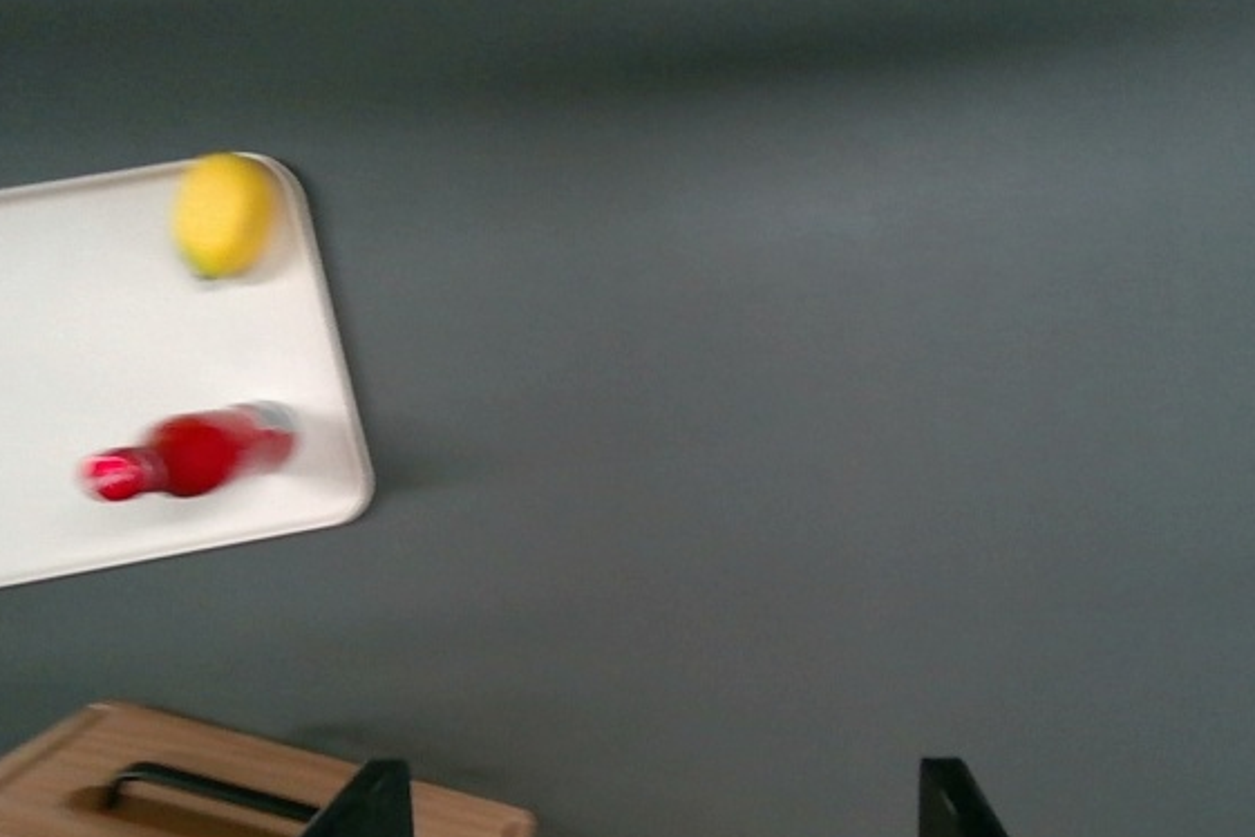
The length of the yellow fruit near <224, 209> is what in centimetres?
I'd put the yellow fruit near <224, 209> at 8.2cm.

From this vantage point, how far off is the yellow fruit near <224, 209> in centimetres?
It's about 55.0cm away.

